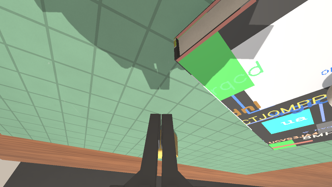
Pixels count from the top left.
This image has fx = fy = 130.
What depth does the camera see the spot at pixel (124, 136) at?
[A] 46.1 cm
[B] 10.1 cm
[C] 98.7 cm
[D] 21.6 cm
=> D
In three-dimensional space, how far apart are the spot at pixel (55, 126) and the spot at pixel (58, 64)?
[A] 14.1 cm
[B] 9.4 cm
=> A
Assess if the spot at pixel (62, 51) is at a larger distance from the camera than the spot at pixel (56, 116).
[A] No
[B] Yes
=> A
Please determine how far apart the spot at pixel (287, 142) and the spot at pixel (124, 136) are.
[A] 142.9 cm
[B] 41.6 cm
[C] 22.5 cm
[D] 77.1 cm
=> C
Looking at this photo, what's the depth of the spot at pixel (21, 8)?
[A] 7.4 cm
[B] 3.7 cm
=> A
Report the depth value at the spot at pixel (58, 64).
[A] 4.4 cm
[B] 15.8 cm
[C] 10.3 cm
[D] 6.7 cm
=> C
